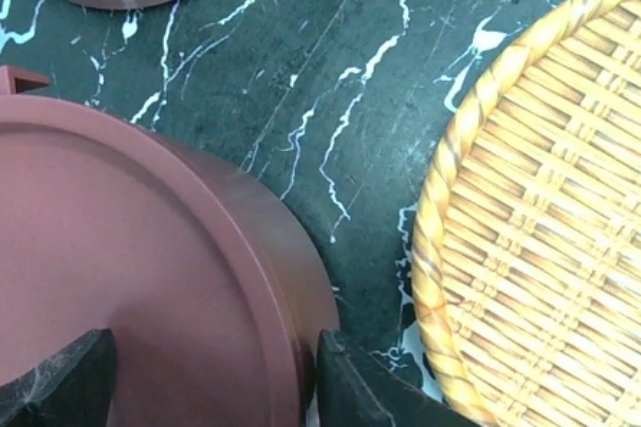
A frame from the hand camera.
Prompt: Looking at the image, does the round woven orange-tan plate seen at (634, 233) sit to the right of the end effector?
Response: Yes

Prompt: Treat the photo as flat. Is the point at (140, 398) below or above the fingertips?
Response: Below

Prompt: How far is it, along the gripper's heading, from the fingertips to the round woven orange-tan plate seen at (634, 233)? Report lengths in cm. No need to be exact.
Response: 5 centimetres

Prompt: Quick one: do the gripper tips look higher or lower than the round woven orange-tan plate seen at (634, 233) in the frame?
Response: Lower

